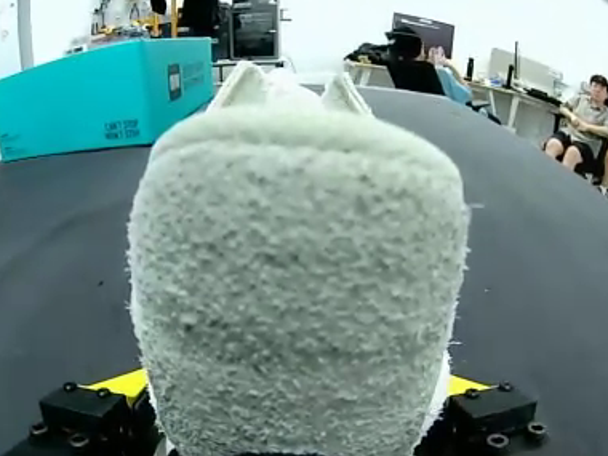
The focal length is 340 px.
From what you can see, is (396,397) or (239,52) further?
(239,52)

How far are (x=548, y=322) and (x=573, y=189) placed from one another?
0.328 metres

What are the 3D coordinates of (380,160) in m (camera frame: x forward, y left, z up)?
(0.045, -0.010, 0.009)

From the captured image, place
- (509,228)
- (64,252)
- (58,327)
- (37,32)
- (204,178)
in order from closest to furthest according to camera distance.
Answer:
1. (204,178)
2. (58,327)
3. (64,252)
4. (509,228)
5. (37,32)

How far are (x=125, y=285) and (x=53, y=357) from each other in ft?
0.205

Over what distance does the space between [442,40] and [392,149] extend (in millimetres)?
3284

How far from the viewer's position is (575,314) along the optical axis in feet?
0.534

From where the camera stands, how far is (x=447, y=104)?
81.8cm

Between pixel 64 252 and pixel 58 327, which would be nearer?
pixel 58 327

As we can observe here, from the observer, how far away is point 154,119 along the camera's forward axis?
396mm

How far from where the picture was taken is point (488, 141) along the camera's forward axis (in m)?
0.508

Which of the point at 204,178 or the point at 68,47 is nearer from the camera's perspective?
the point at 204,178

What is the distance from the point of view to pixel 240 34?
2335mm

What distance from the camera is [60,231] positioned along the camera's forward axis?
21.9 centimetres

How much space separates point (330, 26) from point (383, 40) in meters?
0.496

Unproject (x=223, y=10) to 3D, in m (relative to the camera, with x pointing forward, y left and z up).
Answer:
(2.209, 0.612, 1.721)

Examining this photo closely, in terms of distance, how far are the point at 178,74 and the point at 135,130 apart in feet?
0.468

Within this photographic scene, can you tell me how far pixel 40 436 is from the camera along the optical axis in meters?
0.046

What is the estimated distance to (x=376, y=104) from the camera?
0.675 meters

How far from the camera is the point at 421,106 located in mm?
722

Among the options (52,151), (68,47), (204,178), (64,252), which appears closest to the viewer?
(204,178)

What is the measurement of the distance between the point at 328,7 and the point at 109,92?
287.2 centimetres

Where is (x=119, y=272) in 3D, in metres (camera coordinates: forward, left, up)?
(0.185, 0.113, -0.027)
